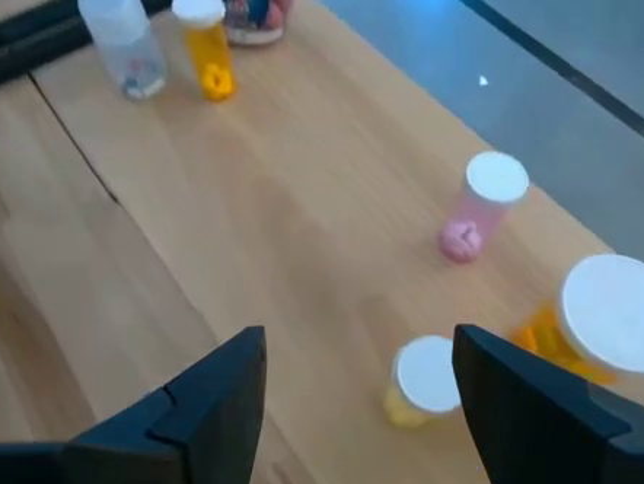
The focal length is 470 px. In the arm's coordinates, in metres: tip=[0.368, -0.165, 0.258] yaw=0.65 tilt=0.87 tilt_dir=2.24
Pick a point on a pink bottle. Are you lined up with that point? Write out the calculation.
Pink bottle: at (496, 184)
Going straight down, the gripper lands at: (351, 432)
Error right in the picture: about 0.061 m
Error up in the picture: about 0.088 m
Picture right, in the arm's axes = (cos(yaw), sin(yaw)) = (cos(0.65), sin(0.65)) = (0.796, 0.605)
Picture up, in the arm's axes = (-sin(yaw), cos(yaw)) = (-0.605, 0.796)
Move = error right * picture right + error up * picture up = 0.061 * (0.796, 0.605) + 0.088 * (-0.605, 0.796) = (-0.005, 0.107) m
Goal = tip + move = (0.368, -0.165) + (-0.005, 0.107) = (0.363, -0.058) m
Distance to move = sqrt((-0.005)^2 + 0.107^2) = 0.107 m
Lined up (within 0.02 m)? 0.107 >= 0.02, so no
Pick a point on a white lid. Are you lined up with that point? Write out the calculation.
White lid: at (625, 321)
Going straight down, the gripper lands at: (351, 432)
Error right in the picture: about 0.096 m
Error up in the picture: about 0.027 m
Picture right, in the arm's axes = (cos(yaw), sin(yaw)) = (cos(0.65), sin(0.65)) = (0.796, 0.605)
Picture up, in the arm's axes = (-sin(yaw), cos(yaw)) = (-0.605, 0.796)
Move = error right * picture right + error up * picture up = 0.096 * (0.796, 0.605) + 0.027 * (-0.605, 0.796) = (0.060, 0.080) m
Goal = tip + move = (0.368, -0.165) + (0.060, 0.080) = (0.428, -0.085) m
Distance to move = sqrt(0.060^2 + 0.080^2) = 0.100 m
Lined up (within 0.02 m)? 0.100 >= 0.02, so no
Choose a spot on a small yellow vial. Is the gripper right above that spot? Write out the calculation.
Small yellow vial: at (201, 41)
Going straight down, the gripper lands at: (351, 432)
Error right in the picture: about -0.081 m
Error up in the picture: about 0.199 m
Picture right, in the arm's axes = (cos(yaw), sin(yaw)) = (cos(0.65), sin(0.65)) = (0.796, 0.605)
Picture up, in the arm's axes = (-sin(yaw), cos(yaw)) = (-0.605, 0.796)
Move = error right * picture right + error up * picture up = -0.081 * (0.796, 0.605) + 0.199 * (-0.605, 0.796) = (-0.185, 0.109) m
Goal = tip + move = (0.368, -0.165) + (-0.185, 0.109) = (0.183, -0.056) m
Distance to move = sqrt((-0.185)^2 + 0.109^2) = 0.215 m
Lined up (within 0.02 m)? 0.215 >= 0.02, so no
